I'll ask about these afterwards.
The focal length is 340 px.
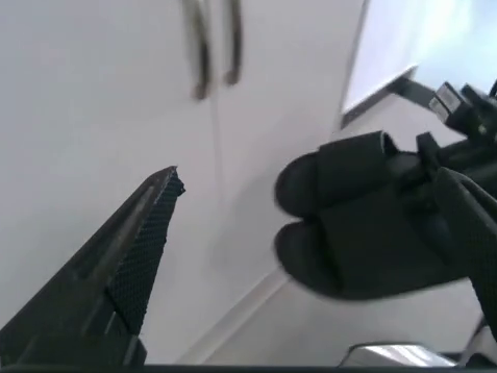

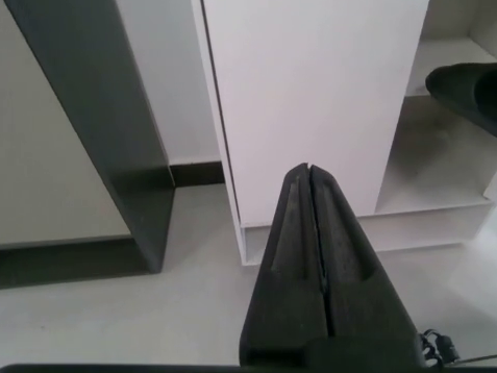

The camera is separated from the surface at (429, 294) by 56.9 centimetres.
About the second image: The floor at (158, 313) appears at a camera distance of 59.5 centimetres.
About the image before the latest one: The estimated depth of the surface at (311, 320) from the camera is 74.6 centimetres.
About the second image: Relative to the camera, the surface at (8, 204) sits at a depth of 50.2 centimetres.
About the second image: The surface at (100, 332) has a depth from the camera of 58.3 centimetres.
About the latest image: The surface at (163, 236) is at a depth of 68.4 centimetres.
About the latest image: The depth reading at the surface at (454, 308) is 54.7 centimetres.
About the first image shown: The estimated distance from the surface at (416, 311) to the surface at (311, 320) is 26.9 centimetres.
